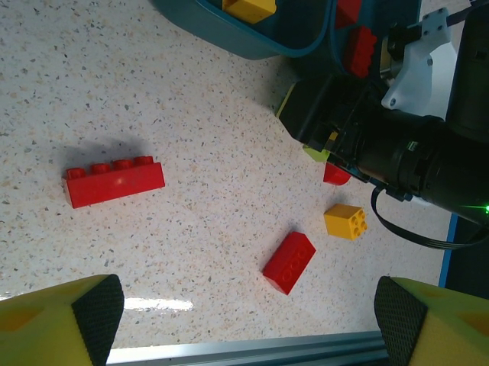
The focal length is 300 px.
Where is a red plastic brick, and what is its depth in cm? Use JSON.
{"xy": [283, 271], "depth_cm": 32.2}
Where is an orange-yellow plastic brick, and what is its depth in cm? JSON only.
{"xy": [345, 220], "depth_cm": 36.5}
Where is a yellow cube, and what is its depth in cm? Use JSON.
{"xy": [250, 11], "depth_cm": 27.2}
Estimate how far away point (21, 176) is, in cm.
19.6
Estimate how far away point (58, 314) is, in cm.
6.5
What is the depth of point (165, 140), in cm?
25.5
